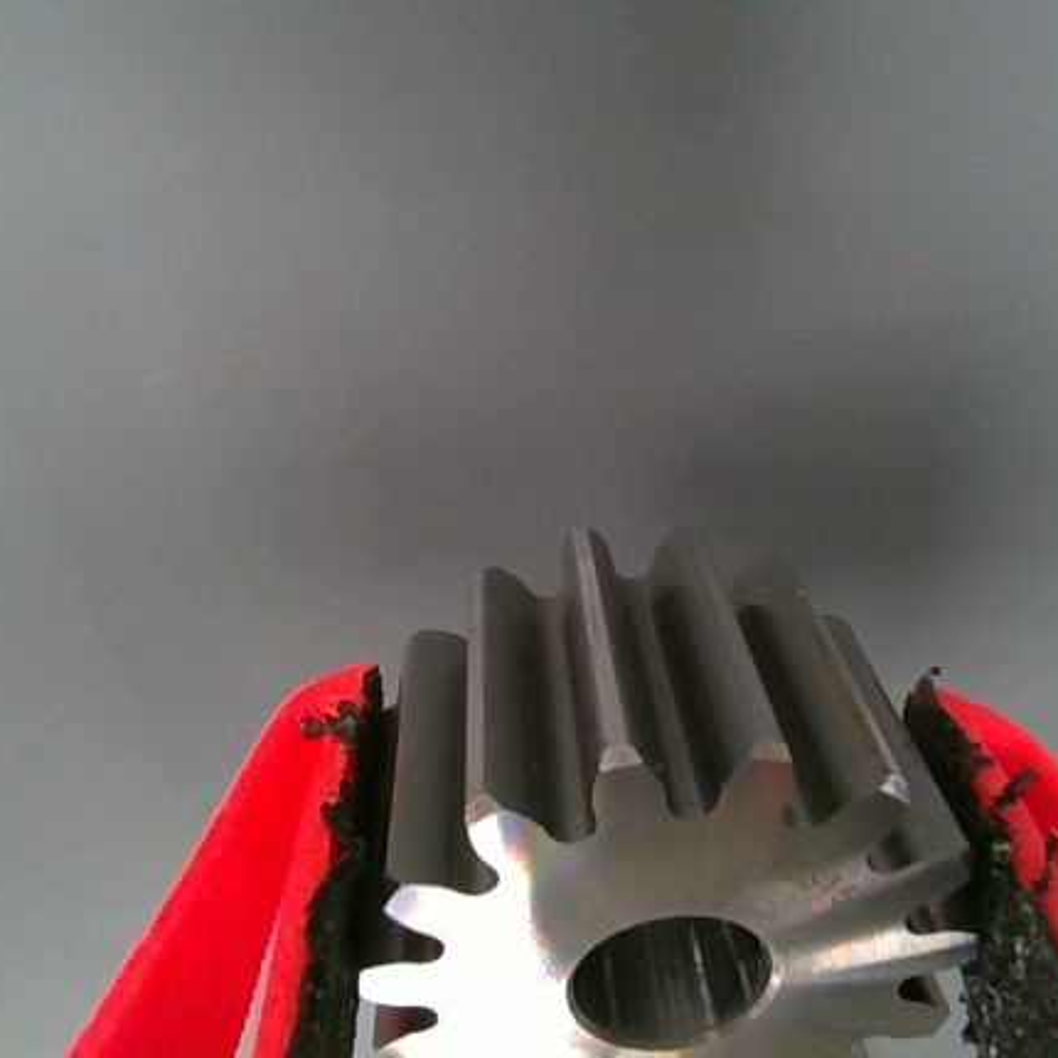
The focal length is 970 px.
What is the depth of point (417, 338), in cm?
12.3
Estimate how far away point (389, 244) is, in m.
0.117
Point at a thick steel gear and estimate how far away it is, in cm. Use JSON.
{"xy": [675, 837], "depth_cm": 6.9}
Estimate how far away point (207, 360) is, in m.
0.124
